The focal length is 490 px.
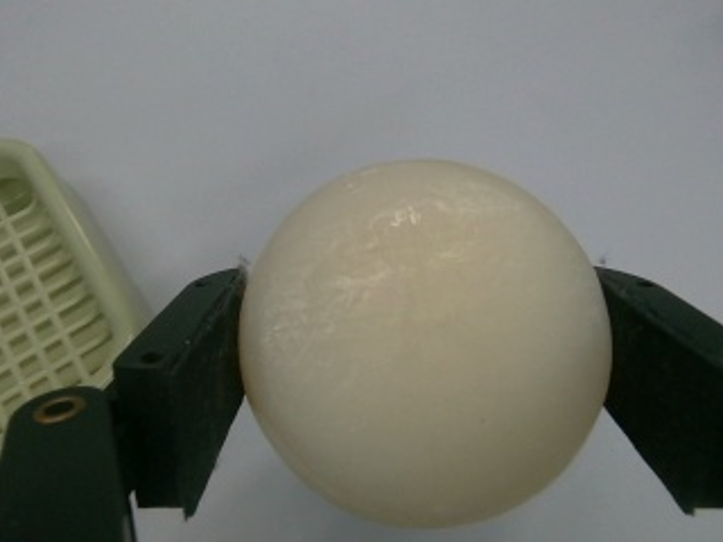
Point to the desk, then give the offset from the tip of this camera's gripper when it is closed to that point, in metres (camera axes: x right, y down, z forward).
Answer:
[563, 102], offset (0.093, -0.093, 0.135)

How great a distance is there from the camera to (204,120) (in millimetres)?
239

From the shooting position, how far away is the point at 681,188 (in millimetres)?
223

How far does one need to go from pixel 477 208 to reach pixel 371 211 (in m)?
0.018

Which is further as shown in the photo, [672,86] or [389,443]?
[672,86]

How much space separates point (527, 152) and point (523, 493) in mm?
189

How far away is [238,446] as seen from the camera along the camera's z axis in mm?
168

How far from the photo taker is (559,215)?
8.46 inches

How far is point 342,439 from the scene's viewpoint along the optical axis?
0.241 ft

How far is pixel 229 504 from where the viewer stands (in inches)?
6.28

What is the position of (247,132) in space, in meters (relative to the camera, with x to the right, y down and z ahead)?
(-0.055, -0.067, 0.237)

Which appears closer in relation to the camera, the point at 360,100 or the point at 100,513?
the point at 100,513

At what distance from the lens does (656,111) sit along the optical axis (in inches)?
9.68

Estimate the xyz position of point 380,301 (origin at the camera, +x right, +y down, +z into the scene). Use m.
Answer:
(0.003, 0.005, 0.077)

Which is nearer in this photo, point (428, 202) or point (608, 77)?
point (428, 202)

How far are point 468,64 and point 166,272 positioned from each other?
0.611ft

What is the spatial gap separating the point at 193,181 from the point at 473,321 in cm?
18.0

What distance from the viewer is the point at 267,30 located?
272mm
